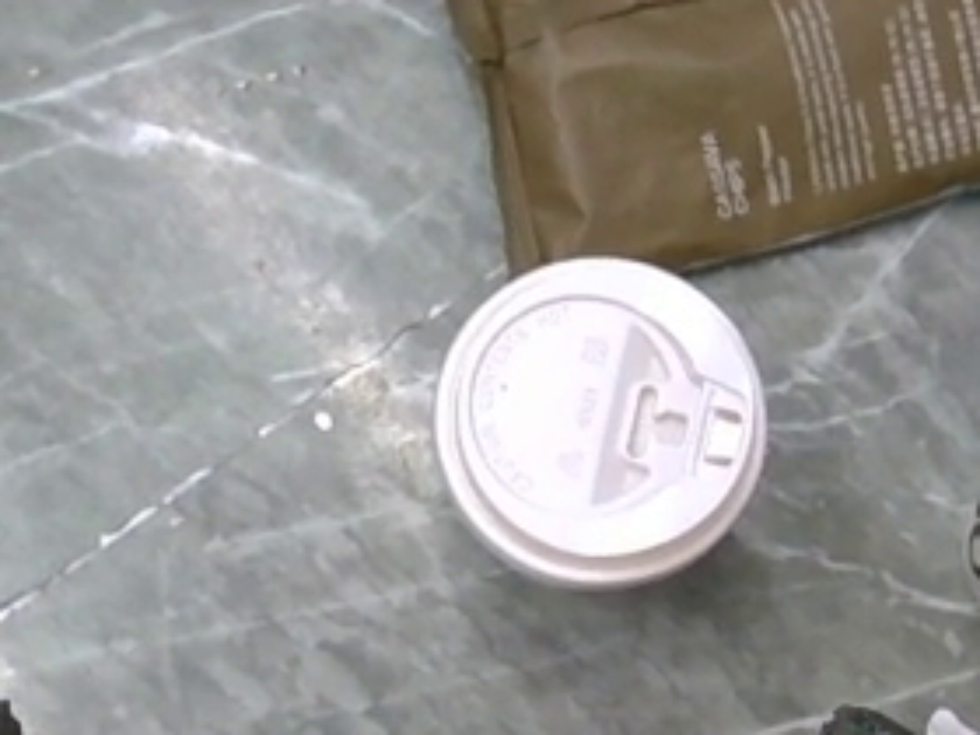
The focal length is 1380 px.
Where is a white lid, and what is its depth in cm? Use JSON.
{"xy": [596, 393], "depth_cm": 36.4}
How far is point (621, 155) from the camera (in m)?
0.466
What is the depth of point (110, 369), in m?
0.481
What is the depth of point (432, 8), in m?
0.496
